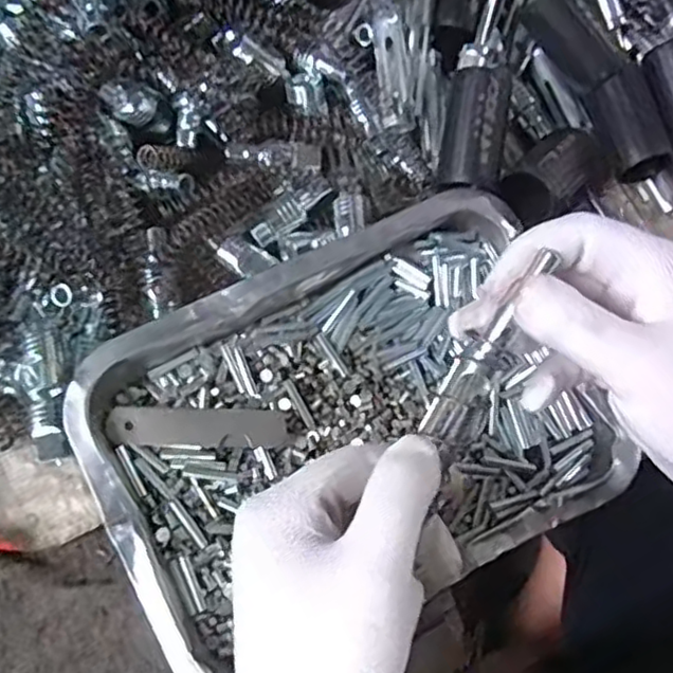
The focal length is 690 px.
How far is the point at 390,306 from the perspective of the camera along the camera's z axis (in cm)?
37.7

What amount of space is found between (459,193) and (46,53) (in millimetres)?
226

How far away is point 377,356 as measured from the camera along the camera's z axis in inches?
14.69

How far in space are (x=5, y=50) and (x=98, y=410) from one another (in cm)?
18.9

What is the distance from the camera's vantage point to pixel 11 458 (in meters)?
0.378

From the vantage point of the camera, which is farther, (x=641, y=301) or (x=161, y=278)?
(x=161, y=278)

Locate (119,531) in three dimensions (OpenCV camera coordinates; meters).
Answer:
(-0.103, 0.092, 0.330)

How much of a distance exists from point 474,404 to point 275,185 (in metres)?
0.163

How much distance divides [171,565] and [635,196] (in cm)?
33.6

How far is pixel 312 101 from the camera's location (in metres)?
0.388

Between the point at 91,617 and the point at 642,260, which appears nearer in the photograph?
the point at 642,260

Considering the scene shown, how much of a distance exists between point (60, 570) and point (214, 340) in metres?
0.140

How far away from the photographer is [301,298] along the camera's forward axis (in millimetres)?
374

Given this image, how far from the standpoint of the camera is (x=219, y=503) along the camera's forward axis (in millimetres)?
350

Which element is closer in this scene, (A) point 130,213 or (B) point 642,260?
(B) point 642,260

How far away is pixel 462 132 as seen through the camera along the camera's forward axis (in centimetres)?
36.2

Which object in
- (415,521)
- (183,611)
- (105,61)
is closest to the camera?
(415,521)

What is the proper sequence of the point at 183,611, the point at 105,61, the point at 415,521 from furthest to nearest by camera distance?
the point at 105,61
the point at 183,611
the point at 415,521

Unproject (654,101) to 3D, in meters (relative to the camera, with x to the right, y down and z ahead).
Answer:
(0.180, -0.133, 0.385)

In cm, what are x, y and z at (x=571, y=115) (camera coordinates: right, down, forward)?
(14.1, -13.2, 40.9)

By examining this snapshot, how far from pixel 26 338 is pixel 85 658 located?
0.536 ft

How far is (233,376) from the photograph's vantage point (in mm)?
365

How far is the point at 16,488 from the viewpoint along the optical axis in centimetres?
37.5
